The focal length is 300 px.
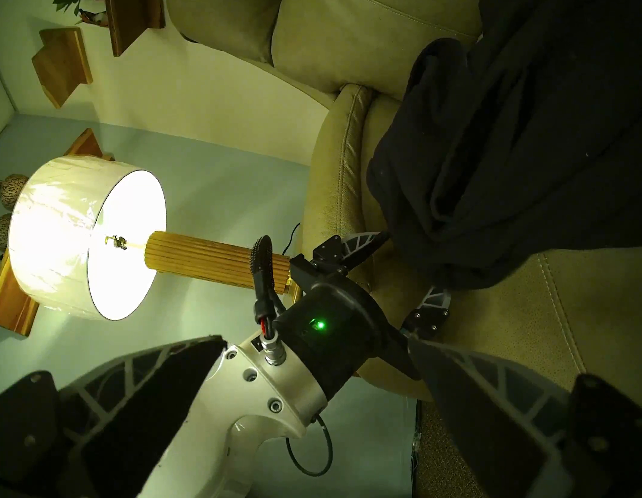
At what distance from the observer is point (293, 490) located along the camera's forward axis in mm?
907

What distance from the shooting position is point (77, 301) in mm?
643

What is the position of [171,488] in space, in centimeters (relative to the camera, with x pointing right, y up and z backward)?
(-8.3, -13.3, -13.4)

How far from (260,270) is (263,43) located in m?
0.62

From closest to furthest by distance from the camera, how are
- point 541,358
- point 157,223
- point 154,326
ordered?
point 541,358 < point 157,223 < point 154,326

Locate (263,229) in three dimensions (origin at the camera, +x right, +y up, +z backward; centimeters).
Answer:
(-27.0, 9.3, -136.3)

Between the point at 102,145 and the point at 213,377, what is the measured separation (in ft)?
5.71

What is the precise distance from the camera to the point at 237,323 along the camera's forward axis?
3.738 feet

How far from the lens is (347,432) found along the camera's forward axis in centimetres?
104.1

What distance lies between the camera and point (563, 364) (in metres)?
0.18

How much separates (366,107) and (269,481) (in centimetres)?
116.2

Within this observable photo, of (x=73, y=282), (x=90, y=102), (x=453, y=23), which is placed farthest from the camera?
(x=90, y=102)

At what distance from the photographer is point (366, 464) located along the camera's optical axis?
1.00m

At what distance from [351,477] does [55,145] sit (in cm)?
210.7

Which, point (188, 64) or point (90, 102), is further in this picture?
point (90, 102)

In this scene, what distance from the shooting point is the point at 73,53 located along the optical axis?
1.04 metres

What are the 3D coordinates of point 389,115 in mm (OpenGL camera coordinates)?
(126, 247, -534)

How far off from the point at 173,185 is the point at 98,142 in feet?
1.74

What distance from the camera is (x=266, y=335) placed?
157 millimetres

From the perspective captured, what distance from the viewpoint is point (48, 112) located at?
1.37 metres

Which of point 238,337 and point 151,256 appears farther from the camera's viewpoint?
point 238,337

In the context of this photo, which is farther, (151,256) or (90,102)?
(90,102)

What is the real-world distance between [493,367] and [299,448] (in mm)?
1141
